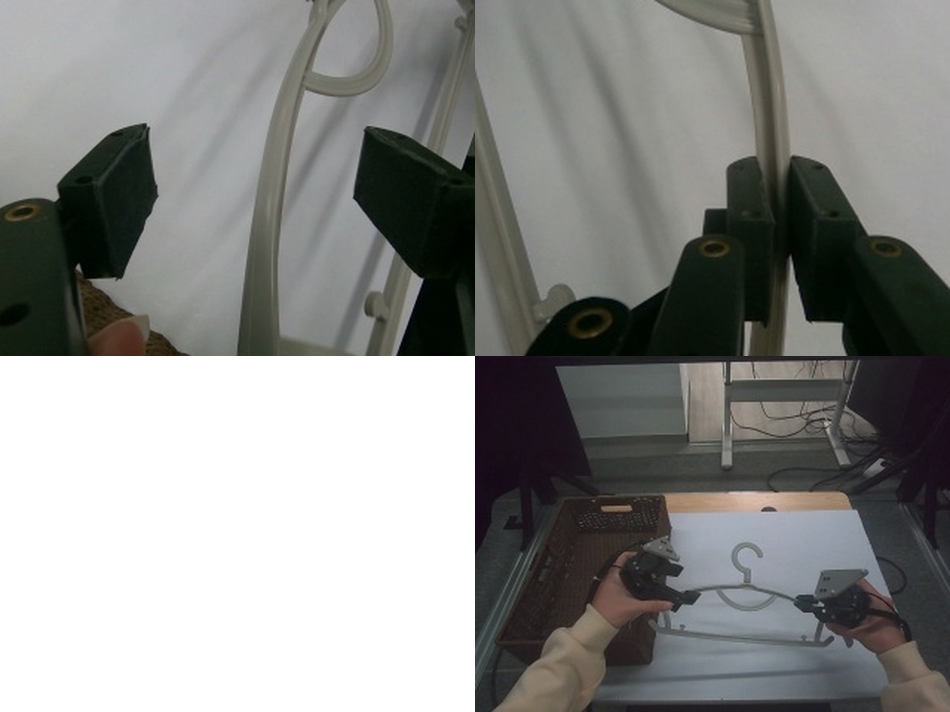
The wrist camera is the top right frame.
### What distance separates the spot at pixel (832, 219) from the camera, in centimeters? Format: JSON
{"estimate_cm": 7.7}

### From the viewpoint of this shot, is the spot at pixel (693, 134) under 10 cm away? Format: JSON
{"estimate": false}

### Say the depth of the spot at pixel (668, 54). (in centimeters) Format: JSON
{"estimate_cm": 25.0}

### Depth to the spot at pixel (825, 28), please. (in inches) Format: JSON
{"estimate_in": 11.0}

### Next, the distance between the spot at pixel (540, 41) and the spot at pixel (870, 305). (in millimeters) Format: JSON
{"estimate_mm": 246}

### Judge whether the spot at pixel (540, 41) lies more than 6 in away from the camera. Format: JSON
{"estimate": true}

